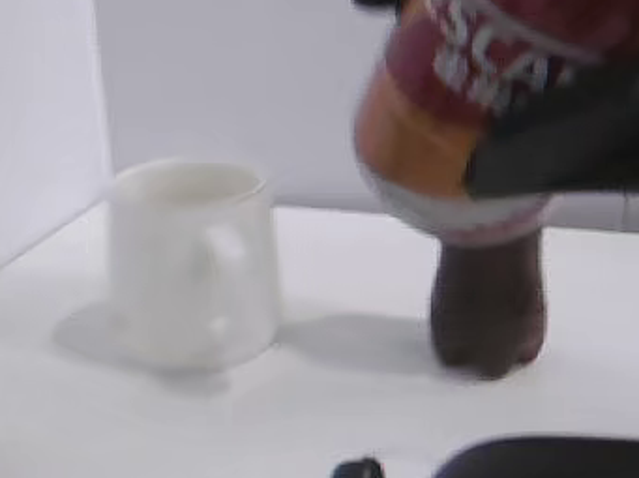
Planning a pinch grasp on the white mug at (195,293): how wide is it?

0.082 m

